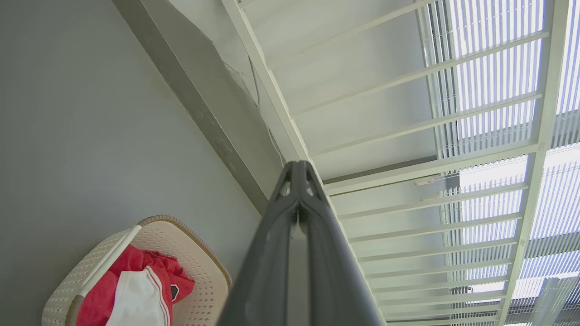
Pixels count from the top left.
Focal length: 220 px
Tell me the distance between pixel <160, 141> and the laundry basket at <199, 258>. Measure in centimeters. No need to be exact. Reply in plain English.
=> The distance of pixel <160, 141> from the laundry basket at <199, 258> is about 32 centimetres.
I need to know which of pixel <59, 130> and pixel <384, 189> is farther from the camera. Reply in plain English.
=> From the camera's viewpoint, the farther of pixel <59, 130> and pixel <384, 189> is pixel <384, 189>.
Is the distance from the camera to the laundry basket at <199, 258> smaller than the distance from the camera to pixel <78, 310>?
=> no
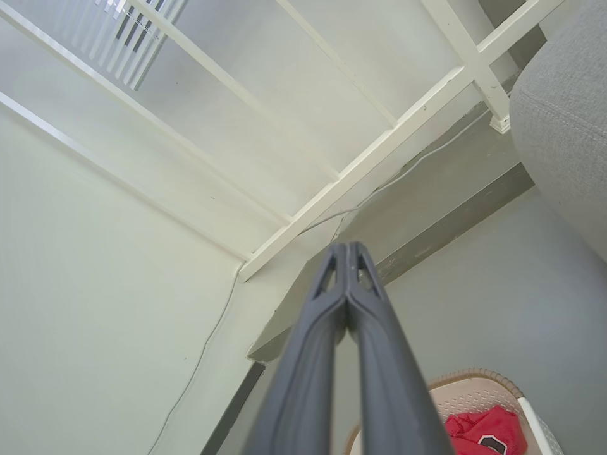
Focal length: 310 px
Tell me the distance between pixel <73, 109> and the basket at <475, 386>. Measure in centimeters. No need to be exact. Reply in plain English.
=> The distance of pixel <73, 109> from the basket at <475, 386> is about 106 centimetres.
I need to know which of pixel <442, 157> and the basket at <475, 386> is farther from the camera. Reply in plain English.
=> From the camera's viewpoint, the farther of pixel <442, 157> and the basket at <475, 386> is pixel <442, 157>.
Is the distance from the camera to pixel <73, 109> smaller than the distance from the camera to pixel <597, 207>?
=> no
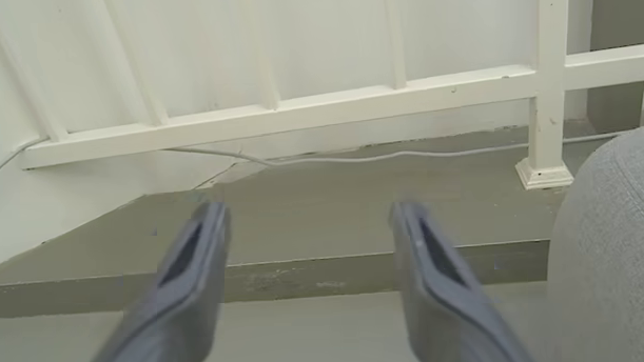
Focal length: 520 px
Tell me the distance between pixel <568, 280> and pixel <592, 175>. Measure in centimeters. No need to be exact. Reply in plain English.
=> The distance of pixel <568, 280> from pixel <592, 175> is about 9 centimetres.
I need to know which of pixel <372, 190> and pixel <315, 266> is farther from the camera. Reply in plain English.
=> From the camera's viewpoint, the farther of pixel <372, 190> and pixel <315, 266> is pixel <372, 190>.
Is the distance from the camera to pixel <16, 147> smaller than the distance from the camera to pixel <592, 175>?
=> no
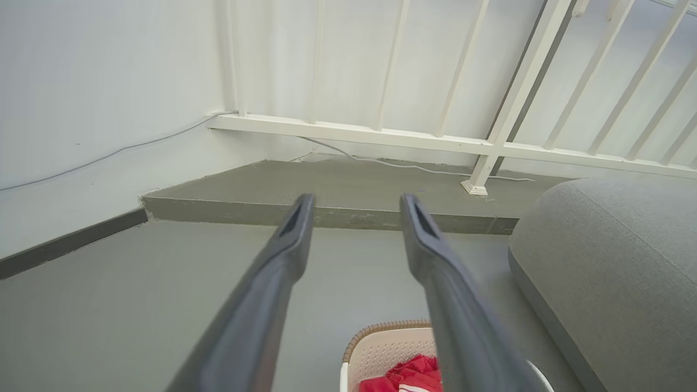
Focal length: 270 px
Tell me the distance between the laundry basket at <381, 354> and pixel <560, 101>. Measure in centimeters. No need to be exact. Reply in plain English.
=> The distance of the laundry basket at <381, 354> from pixel <560, 101> is about 106 centimetres.
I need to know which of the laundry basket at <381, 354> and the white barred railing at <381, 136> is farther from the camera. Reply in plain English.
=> From the camera's viewpoint, the farther of the laundry basket at <381, 354> and the white barred railing at <381, 136> is the white barred railing.
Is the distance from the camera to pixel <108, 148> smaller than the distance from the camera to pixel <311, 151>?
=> yes
